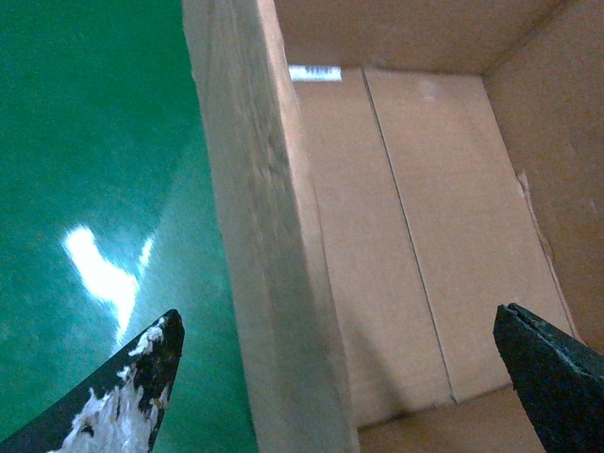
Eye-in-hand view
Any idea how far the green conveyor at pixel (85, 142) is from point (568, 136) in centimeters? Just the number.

38.1

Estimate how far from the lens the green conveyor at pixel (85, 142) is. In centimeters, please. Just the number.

27.6

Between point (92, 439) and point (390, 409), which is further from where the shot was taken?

point (390, 409)

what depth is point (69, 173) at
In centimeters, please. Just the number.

26.8

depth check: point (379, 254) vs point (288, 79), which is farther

point (379, 254)

